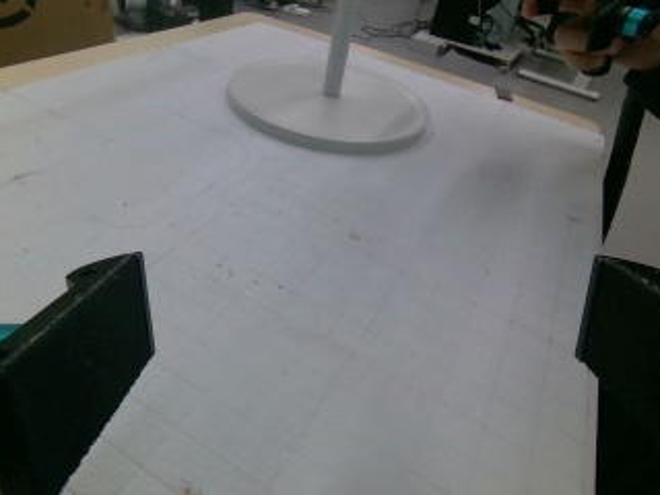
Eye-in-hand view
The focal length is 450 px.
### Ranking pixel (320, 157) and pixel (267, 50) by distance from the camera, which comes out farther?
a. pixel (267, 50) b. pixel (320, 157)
a

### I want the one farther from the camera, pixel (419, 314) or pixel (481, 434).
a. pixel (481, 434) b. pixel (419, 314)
b

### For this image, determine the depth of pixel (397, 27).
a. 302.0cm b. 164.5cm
a

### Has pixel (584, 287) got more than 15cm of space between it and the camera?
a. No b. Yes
b

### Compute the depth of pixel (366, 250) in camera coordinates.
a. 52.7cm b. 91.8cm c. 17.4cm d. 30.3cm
d

